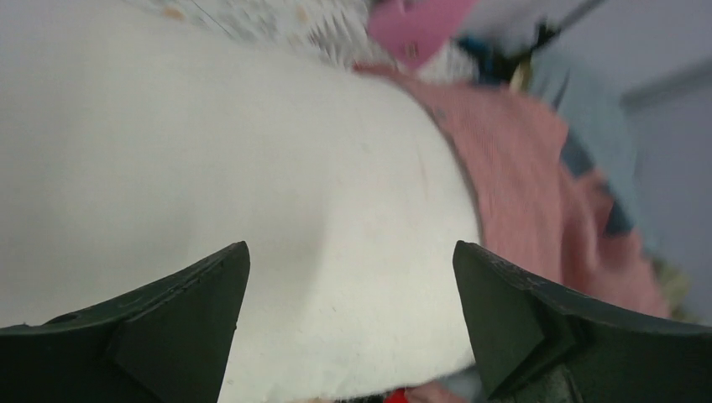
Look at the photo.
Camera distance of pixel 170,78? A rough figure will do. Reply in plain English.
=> Roughly 20 centimeters.
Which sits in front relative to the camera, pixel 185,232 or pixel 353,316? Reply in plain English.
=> Pixel 185,232 is nearer.
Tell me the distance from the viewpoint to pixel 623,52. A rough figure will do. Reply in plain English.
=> Approximately 67 centimeters.
